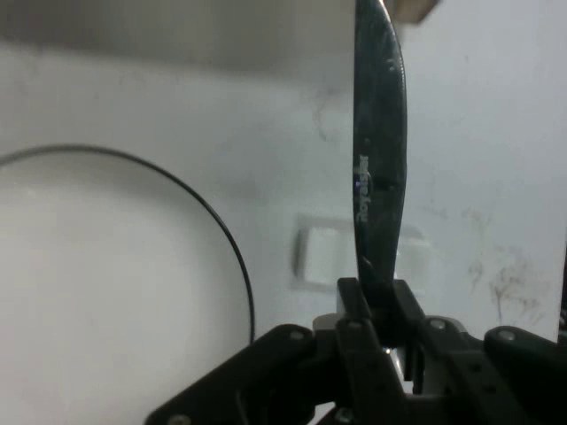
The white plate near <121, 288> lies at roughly 12 inches from the camera.
